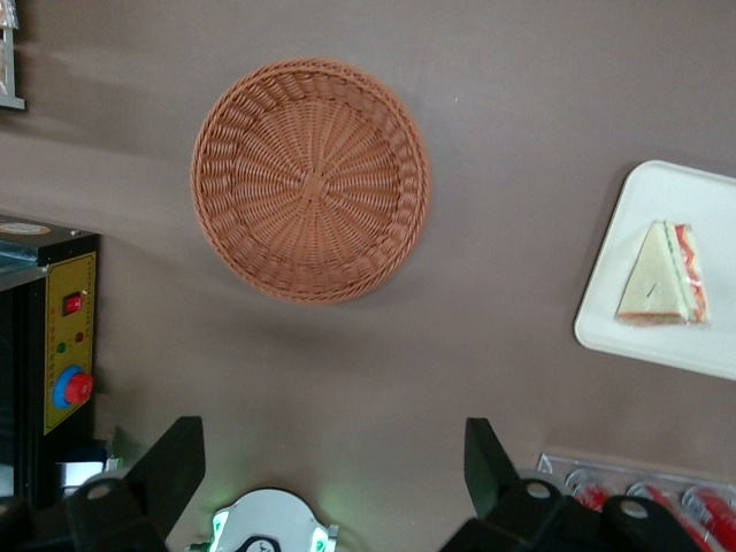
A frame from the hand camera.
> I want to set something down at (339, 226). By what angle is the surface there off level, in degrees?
1
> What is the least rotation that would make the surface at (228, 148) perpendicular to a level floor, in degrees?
40
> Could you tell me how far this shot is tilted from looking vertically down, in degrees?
14
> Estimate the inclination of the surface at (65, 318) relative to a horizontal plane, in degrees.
87
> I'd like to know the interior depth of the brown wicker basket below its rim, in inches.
1.7
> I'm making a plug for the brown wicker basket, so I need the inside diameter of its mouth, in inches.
10.9
